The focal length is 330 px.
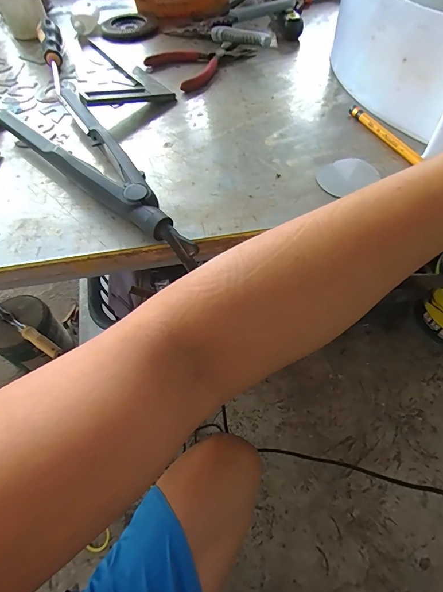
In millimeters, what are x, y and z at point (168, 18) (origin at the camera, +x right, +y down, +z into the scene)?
(-93, -485, 579)

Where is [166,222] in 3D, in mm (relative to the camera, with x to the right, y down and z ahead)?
(-45, -61, 273)

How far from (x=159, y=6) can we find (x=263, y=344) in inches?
25.66

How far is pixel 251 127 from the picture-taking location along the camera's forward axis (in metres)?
0.377

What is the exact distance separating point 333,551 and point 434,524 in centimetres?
25.2

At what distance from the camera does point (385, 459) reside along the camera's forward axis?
86.2 centimetres

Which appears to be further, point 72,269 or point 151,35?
point 151,35

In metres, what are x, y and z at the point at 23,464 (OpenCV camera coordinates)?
(-0.086, 0.073, 0.147)

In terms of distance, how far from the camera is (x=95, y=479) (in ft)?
0.514

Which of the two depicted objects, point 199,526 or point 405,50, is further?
point 199,526

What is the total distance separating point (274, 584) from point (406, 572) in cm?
29.4

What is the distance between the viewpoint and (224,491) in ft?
1.705

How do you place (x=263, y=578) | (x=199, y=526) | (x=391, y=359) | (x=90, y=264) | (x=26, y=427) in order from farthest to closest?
(x=391, y=359)
(x=263, y=578)
(x=199, y=526)
(x=90, y=264)
(x=26, y=427)

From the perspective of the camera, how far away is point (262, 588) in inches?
28.98

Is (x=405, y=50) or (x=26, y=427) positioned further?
(x=405, y=50)

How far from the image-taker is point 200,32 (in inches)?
20.55

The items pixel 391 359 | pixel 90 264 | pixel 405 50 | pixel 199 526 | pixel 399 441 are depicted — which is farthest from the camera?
pixel 391 359

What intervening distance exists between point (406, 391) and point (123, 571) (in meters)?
0.824

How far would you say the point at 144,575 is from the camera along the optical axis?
45.6 centimetres

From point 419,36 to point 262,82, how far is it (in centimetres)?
19.0

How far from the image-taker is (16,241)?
0.294 m

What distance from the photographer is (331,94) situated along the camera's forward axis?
41.5 centimetres

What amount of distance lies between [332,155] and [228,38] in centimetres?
28.9
